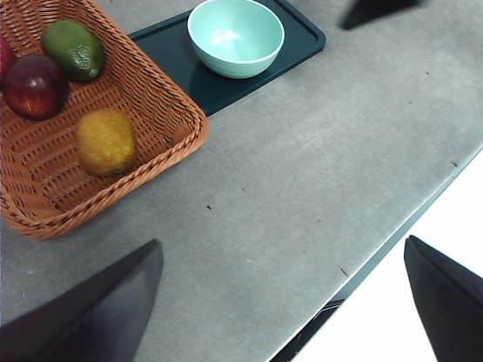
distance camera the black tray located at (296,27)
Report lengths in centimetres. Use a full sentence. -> The distance between the lens and the black tray located at (296,27) is 60.3 cm.
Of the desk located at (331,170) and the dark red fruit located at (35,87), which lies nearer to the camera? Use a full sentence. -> In this photo, of the desk located at (331,170) and the dark red fruit located at (35,87), the one closer to the camera is the dark red fruit.
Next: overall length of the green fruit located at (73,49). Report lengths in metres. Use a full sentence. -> The estimated length of the green fruit located at (73,49) is 0.074 m.
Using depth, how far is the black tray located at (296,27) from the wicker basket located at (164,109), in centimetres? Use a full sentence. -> distance from the black tray located at (296,27) to the wicker basket located at (164,109) is roughly 26.8 cm
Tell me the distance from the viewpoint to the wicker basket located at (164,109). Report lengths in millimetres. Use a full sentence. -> In this image, the depth of the wicker basket located at (164,109) is roughly 433 mm.
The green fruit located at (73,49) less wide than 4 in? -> yes
